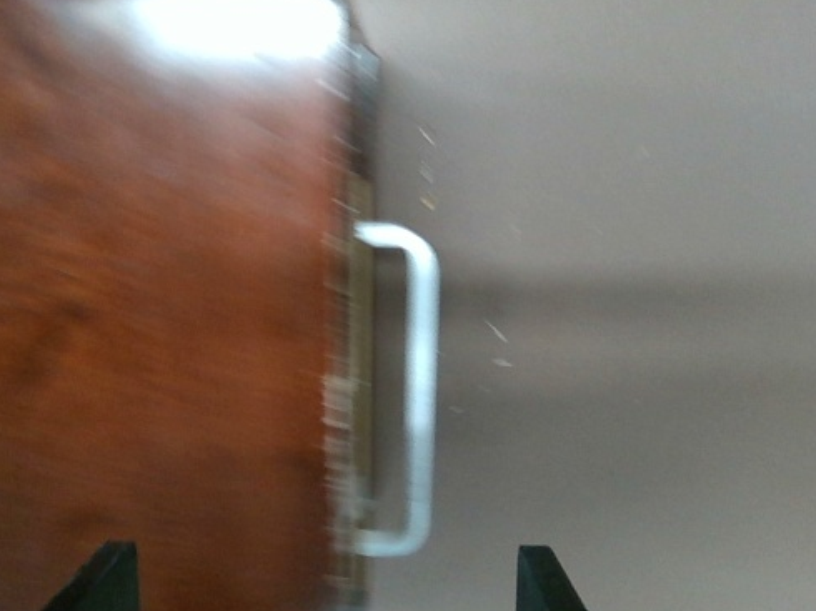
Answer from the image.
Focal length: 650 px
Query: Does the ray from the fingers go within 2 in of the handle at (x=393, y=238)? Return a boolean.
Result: False
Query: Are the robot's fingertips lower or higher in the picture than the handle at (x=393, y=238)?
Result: In the picture, the robot's fingertips appear lower than the handle at (x=393, y=238).
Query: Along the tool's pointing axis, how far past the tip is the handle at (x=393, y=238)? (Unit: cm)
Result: 13.6 cm ahead.
